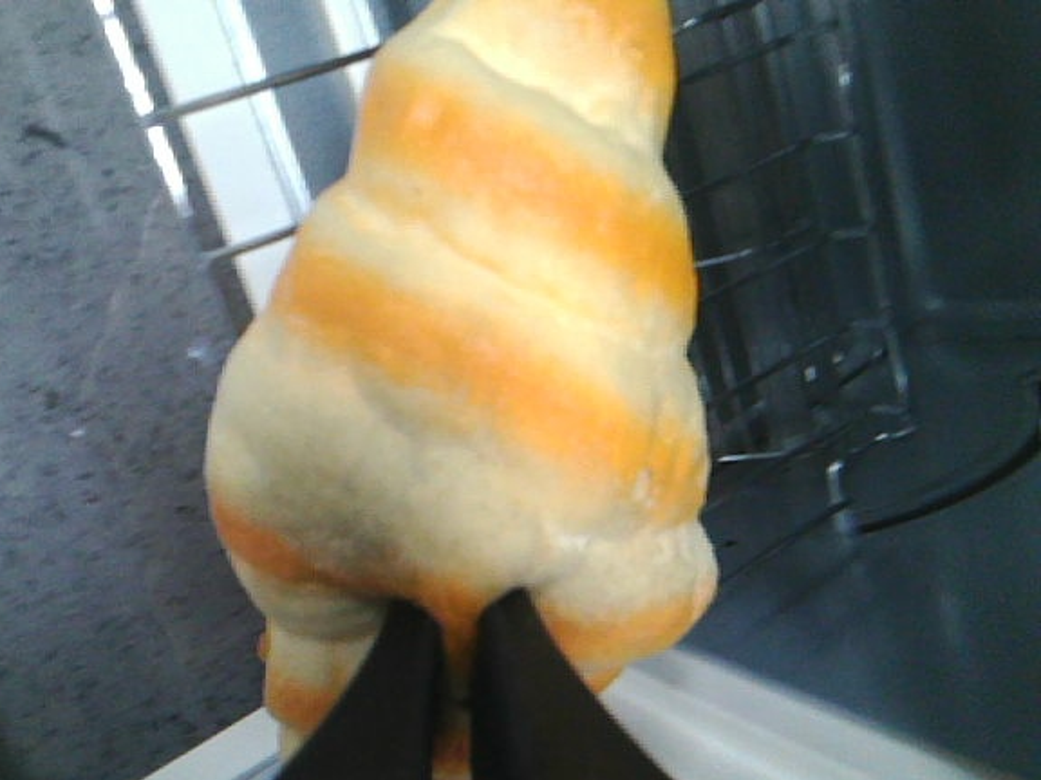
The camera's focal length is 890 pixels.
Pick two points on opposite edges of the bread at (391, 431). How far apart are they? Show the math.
Actual size ≈ 6.5 cm
Edge pixels: (208, 444), (700, 410)
Size in the image = √((700 − 208)² + (444 − 410)²) = 493 px
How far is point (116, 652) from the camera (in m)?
0.212
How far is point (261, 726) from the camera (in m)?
0.194
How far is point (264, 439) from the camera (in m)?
0.108
